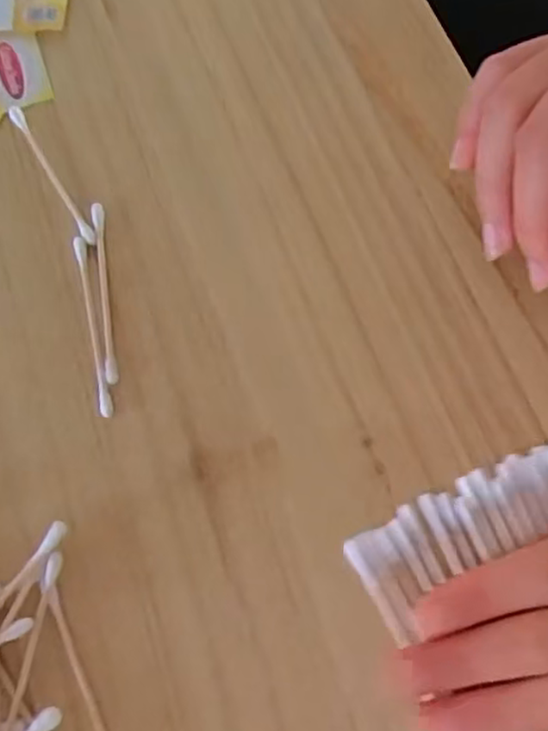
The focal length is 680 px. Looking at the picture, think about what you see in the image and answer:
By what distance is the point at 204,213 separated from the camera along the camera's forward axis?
10.36 inches

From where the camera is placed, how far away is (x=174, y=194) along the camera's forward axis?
0.878 ft

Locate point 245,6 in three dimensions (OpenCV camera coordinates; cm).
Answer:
(-1.2, -15.4, 29.1)

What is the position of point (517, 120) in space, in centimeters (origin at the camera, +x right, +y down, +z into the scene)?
(7.6, -7.7, 20.8)

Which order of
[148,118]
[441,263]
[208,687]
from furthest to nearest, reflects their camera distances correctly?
[148,118] → [441,263] → [208,687]

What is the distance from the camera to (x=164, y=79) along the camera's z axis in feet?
0.93

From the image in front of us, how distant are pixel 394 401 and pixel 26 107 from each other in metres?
0.19

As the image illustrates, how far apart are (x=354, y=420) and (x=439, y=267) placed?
66 millimetres

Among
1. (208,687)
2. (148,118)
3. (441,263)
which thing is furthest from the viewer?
(148,118)

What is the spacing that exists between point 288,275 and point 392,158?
6.3cm

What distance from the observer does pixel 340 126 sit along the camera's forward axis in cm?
27.0

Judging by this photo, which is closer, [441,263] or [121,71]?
[441,263]

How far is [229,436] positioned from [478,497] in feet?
0.29

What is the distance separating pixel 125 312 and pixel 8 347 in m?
0.05

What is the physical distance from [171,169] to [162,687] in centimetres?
18.8

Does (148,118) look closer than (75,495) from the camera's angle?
No

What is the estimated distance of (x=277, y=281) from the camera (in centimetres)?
25.3

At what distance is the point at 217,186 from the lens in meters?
0.27

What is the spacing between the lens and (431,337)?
24.3cm

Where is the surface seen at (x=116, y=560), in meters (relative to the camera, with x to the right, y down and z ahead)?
(-0.053, 0.066, 0.233)

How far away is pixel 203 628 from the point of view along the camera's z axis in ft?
0.74

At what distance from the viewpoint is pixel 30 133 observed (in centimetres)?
28.1

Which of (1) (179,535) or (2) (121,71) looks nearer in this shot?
(1) (179,535)
